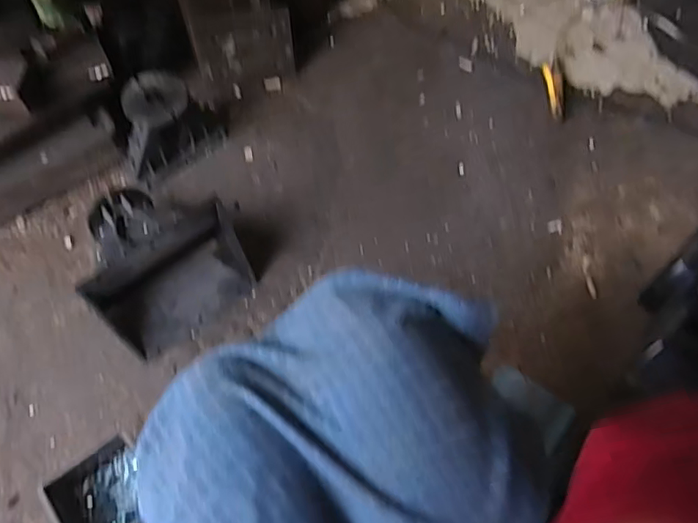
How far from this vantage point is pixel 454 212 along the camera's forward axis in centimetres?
108.3

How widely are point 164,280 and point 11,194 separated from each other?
37.4 cm

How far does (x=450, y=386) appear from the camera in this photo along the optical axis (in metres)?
0.45

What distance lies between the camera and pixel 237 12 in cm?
111.0

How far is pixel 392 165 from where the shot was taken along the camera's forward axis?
1.14m

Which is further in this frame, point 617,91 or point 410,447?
point 617,91

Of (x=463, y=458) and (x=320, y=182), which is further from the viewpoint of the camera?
(x=320, y=182)

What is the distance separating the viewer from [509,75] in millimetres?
1238

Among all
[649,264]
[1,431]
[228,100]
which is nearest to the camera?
[1,431]

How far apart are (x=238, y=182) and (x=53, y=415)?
20.64 inches

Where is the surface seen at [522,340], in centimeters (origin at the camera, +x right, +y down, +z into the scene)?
(30.1, 13.7, 96.3)

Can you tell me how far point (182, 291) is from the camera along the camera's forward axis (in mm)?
938

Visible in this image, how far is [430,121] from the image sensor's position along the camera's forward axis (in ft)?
3.90

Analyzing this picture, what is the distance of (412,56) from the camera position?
4.132ft

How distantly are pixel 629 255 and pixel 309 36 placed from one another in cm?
81.8

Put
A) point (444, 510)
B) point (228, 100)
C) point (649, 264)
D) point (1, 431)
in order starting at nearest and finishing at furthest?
1. point (444, 510)
2. point (1, 431)
3. point (649, 264)
4. point (228, 100)

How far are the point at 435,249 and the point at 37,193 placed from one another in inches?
30.14

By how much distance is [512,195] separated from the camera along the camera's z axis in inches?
43.32

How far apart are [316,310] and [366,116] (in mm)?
787

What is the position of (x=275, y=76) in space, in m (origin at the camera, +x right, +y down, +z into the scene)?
(-0.161, -0.405, 1.208)

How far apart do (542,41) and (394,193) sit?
1.743ft

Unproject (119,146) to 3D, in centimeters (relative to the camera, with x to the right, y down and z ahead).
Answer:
(-44.8, -22.4, 107.4)
